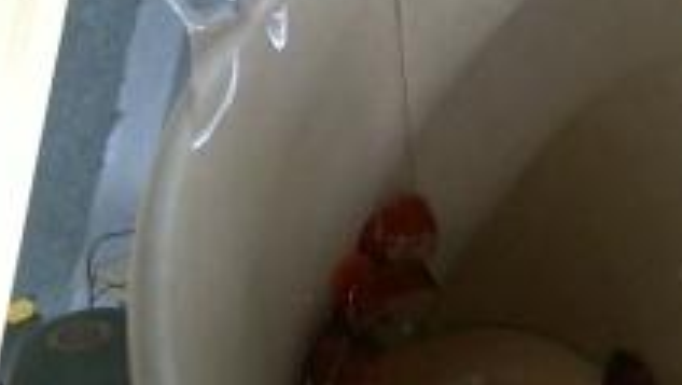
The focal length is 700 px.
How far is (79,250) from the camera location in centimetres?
164.5

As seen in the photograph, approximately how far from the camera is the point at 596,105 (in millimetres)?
93

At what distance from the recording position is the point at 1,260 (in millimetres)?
486

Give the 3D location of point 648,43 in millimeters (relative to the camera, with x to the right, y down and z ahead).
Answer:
(39, -19, 84)

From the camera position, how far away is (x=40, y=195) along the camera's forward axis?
1.457m

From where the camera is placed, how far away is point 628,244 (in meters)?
0.101

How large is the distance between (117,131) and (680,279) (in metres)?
1.616

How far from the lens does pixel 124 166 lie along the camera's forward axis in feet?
5.496

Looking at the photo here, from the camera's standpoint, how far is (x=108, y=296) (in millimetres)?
1739

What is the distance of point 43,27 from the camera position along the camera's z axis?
1.463ft

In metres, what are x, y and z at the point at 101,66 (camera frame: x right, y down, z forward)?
(-0.478, -0.258, 1.480)

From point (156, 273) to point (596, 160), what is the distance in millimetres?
65

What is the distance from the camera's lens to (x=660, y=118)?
0.087 m

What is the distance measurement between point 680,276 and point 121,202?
1.720 m

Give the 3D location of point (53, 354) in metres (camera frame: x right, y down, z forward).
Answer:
(-0.027, 0.015, 0.071)
